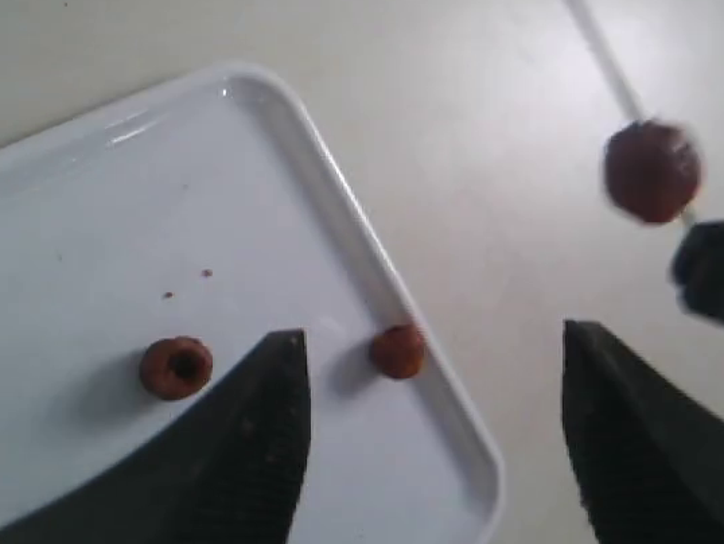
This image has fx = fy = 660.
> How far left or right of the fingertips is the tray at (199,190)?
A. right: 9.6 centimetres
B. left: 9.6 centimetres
B
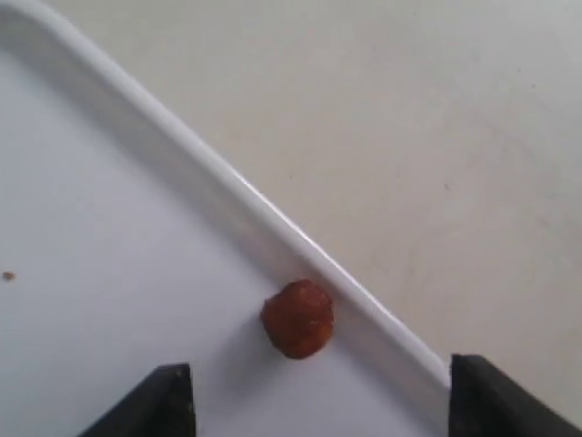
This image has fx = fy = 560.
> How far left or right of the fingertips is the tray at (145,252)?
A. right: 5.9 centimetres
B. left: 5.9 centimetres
B
